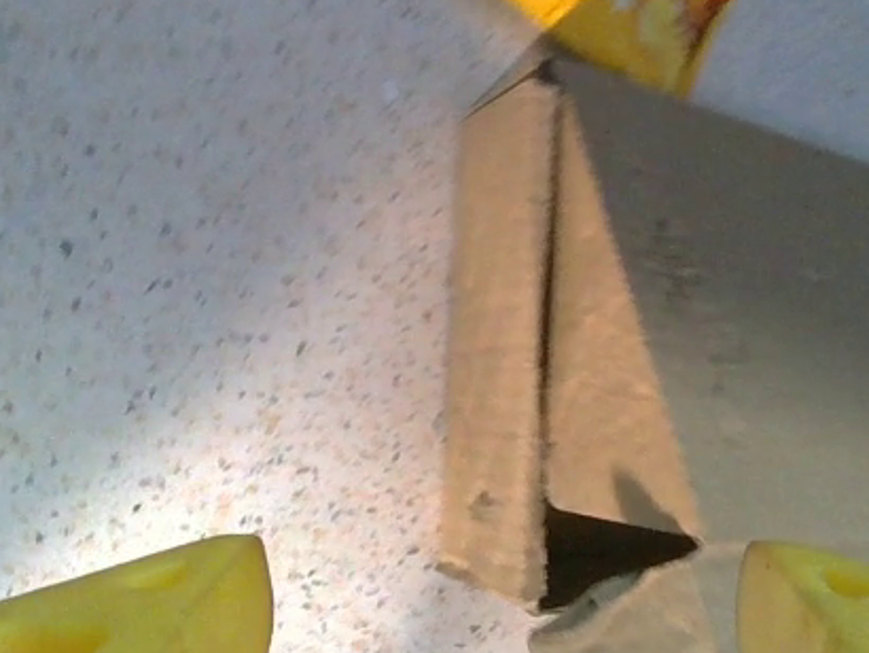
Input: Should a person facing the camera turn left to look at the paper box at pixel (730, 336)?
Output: yes
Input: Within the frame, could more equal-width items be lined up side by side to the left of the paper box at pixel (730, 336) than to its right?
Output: yes
